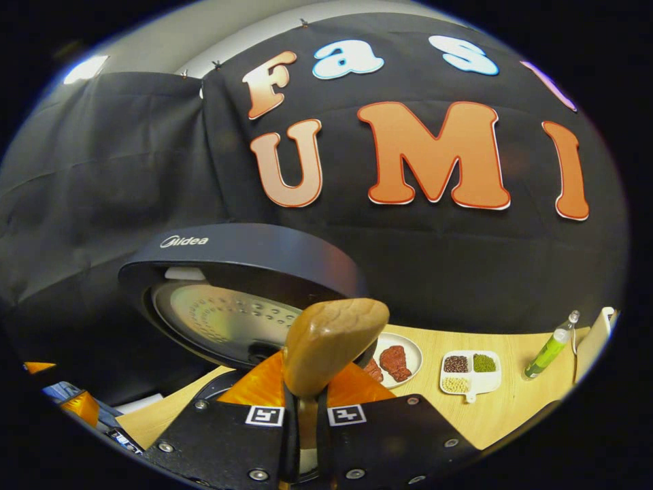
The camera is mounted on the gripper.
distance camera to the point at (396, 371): 390 mm
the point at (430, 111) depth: 403 mm
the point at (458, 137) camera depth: 397 mm
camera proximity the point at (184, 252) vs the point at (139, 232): the point at (184, 252)
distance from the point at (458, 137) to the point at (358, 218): 375 mm
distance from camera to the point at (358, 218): 594 mm
